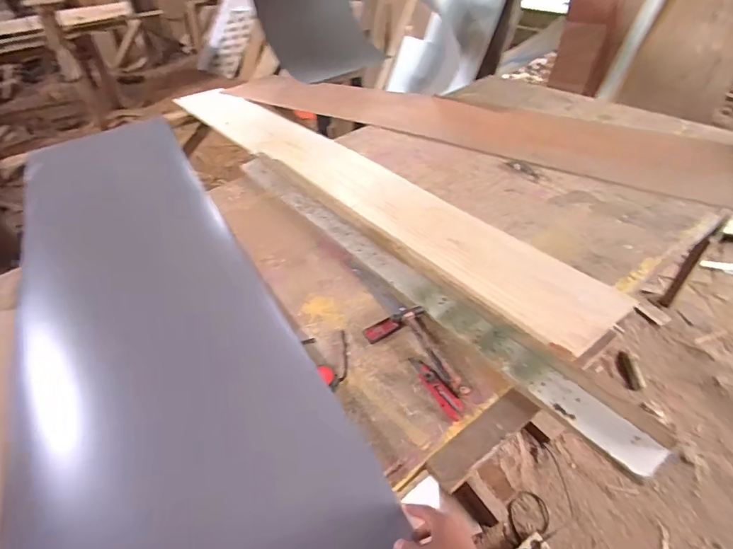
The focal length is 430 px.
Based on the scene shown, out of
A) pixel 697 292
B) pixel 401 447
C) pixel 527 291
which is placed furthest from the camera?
pixel 697 292

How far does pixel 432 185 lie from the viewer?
4.736 ft

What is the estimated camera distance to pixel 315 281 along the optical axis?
116.1 cm

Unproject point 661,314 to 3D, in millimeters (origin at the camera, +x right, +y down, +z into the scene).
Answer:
(1303, 177, 1918)

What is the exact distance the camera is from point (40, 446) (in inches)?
43.39

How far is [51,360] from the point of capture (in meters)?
1.373

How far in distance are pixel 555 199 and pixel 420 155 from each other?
48.2 cm

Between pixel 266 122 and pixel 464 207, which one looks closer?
pixel 464 207

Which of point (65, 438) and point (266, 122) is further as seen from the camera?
point (266, 122)

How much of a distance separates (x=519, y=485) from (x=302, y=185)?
1287 millimetres

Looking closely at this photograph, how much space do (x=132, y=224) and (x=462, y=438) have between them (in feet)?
4.702

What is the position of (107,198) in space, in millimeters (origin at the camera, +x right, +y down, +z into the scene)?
(-997, -293, 1670)

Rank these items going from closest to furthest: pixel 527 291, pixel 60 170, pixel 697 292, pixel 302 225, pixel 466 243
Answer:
pixel 527 291 < pixel 466 243 < pixel 302 225 < pixel 60 170 < pixel 697 292

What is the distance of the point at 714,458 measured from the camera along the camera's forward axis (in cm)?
155.1

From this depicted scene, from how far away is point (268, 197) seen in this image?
1.458 m

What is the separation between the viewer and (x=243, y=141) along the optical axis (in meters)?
1.855

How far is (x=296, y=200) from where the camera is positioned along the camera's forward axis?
4.747ft

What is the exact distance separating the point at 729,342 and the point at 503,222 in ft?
4.477

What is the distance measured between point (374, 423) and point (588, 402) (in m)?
0.396

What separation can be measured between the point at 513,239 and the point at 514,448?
84.7cm

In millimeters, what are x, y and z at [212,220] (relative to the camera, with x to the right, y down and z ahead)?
(-594, -209, 1669)

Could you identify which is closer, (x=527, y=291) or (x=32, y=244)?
(x=527, y=291)

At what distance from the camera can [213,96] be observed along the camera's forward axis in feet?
8.112
